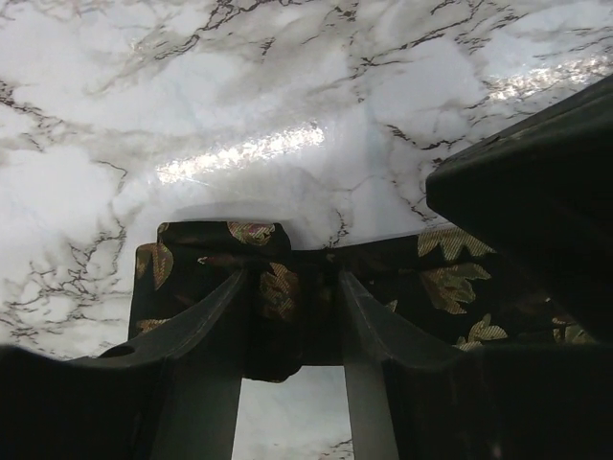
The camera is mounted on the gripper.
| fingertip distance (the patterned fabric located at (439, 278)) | 2.4 inches |
